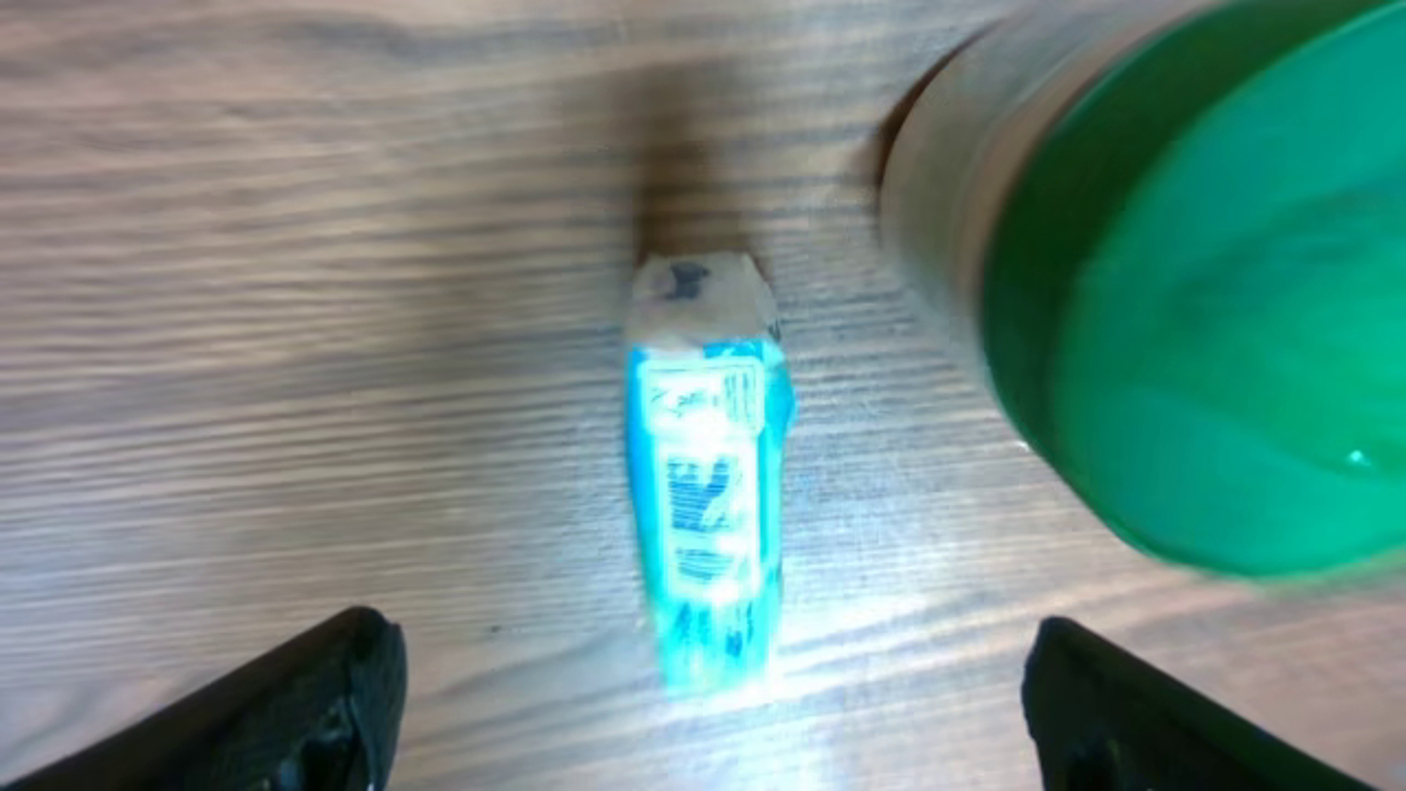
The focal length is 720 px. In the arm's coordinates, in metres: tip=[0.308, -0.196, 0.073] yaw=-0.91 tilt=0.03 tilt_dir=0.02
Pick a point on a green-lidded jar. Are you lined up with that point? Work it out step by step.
Green-lidded jar: pixel (1145, 183)
Spot straight below the gripper: (696, 533)
Offset right in the picture ~ 0.042 m
Offset up in the picture ~ 0.061 m
Picture right, in the arm's axes = (cos(yaw), sin(yaw)) = (cos(-0.91), sin(-0.91)) = (0.614, -0.790)
Picture up, in the arm's axes = (-sin(yaw), cos(yaw)) = (0.790, 0.614)
Move = offset right * picture right + offset up * picture up = 0.042 * (0.614, -0.790) + 0.061 * (0.790, 0.614) = (0.074, 0.004) m
Target = tip + move = (0.308, -0.196) + (0.074, 0.004) = (0.382, -0.192) m
Length of the move = sqrt(0.074**2 + 0.004**2) = 0.074 m
Lined up (within 0.02 m)? 0.074 >= 0.02, so no
